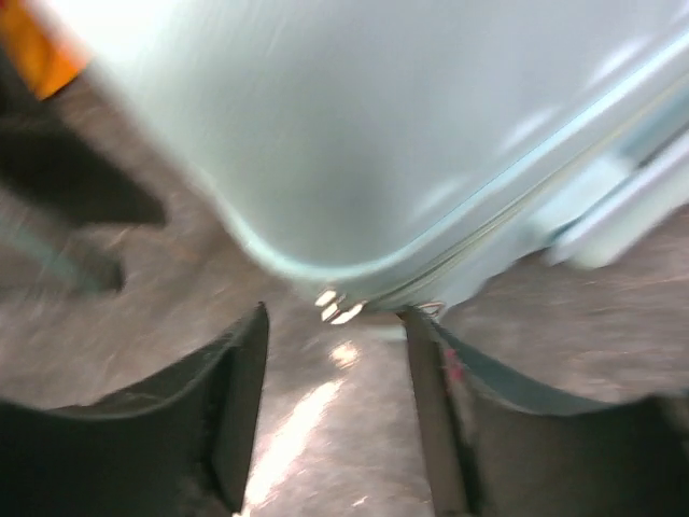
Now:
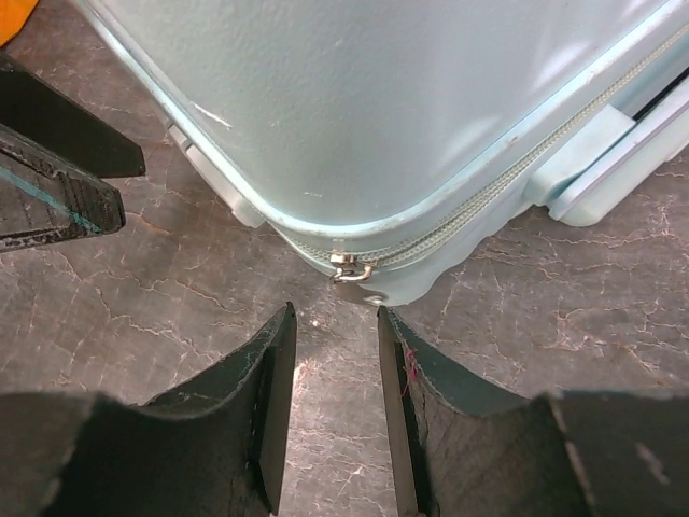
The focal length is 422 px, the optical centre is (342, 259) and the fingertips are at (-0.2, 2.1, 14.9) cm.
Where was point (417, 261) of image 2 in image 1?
[411, 299]
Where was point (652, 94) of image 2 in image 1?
[655, 144]
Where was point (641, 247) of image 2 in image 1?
[658, 289]
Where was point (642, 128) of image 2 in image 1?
[642, 175]
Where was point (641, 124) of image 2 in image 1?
[641, 171]
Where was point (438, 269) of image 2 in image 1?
[442, 305]
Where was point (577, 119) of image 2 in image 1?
[565, 170]
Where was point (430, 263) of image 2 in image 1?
[427, 300]
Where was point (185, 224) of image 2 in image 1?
[211, 253]
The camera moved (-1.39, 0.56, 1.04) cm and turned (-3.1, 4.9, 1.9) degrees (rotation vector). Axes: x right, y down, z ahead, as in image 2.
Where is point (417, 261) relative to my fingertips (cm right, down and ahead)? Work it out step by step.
Same point in image 1: (411, 299)
Lens distortion: small
Corrected for the turn = (411, 299) rotated by (3.1, -4.9, -1.9) degrees = (375, 274)
Parallax in x = 375 - 417 = -42 px
Pixels from centre = 375 - 342 = 33 px
Depth = (focal length × move right - pixels from centre × move ahead) / parallax = (422 × (-1.39) - 33 × 1.04) / (-42) = (-586.58 - 34.32) / (-42) = -620.9 / (-42) = 14.8 cm
Right of the camera = (x - centre x) × depth / focal length = (417 - 342) × 14.8 / 422 = 2.6 cm
Down from the camera = (y - centre y) × depth / focal length = (261 - 259) × 14.8 / 422 = 0.1 cm
From the fingertips = (right, down, depth) - fingertips = (2.6, 0.1, 14.8) - (-0.2, 2.1, 14.9) = (2.8, -2.0, -0.1) cm
Between the fingers? maybe
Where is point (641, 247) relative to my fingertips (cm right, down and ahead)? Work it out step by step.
Same point in image 1: (658, 289)
Lens distortion: small
Corrected for the turn = (658, 289) rotated by (3.1, -4.9, -1.9) degrees = (605, 256)
Parallax in x = 605 - 641 = -36 px
Pixels from centre = 605 - 342 = 263 px
Depth = (focal length × move right - pixels from centre × move ahead) / parallax = (422 × (-1.39) - 263 × 1.04) / (-36) = (-586.58 - 273.52) / (-36) = -860.1 / (-36) = 23.9 cm
Right of the camera ≈ 17.1 cm
Down from the camera ≈ -0.7 cm
From the fingertips = (right, down, depth) - fingertips = (17.1, -0.7, 23.9) - (-0.2, 2.1, 14.9) = (17.3, -2.8, 9.0) cm
Between the fingers? no
